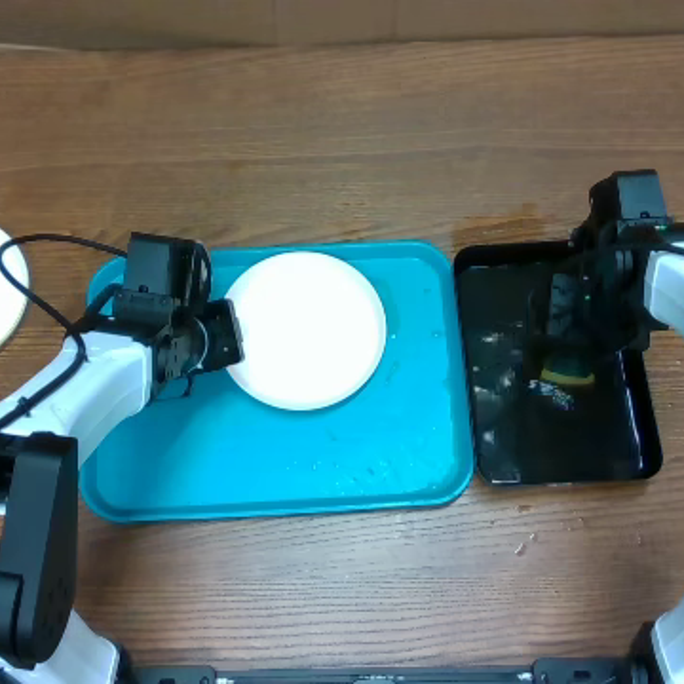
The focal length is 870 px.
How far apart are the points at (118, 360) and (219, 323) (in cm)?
23.2
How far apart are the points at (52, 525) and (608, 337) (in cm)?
57.2
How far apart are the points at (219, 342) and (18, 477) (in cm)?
39.0
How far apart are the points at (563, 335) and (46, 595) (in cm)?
55.9
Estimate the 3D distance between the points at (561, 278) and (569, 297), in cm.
2.0
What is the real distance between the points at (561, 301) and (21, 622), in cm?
59.3
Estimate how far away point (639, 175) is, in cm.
75.3
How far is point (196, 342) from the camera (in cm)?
80.5
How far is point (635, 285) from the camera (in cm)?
68.6
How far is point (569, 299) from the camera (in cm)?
85.3
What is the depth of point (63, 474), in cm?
46.6
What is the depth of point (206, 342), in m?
0.828
